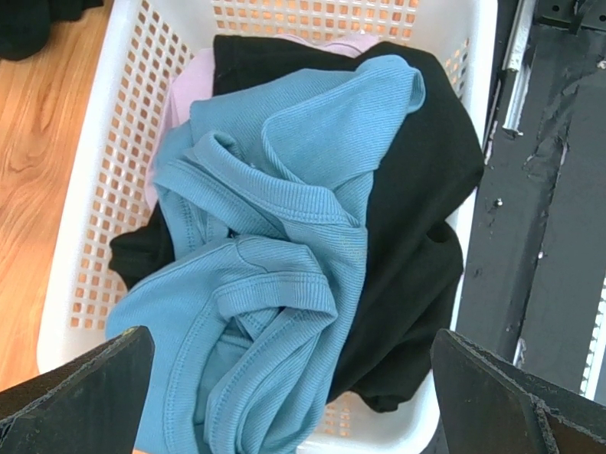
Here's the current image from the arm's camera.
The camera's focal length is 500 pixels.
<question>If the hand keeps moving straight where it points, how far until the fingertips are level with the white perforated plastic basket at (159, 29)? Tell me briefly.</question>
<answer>Roughly 32.0 cm ahead of the tips.</answer>
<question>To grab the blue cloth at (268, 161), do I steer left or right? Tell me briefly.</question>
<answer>Left, as far as I can tell.</answer>
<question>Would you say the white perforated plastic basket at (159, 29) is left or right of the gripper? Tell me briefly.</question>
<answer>My answer: left.</answer>
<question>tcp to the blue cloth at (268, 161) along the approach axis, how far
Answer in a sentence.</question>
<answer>That'd be 14.9 cm.</answer>
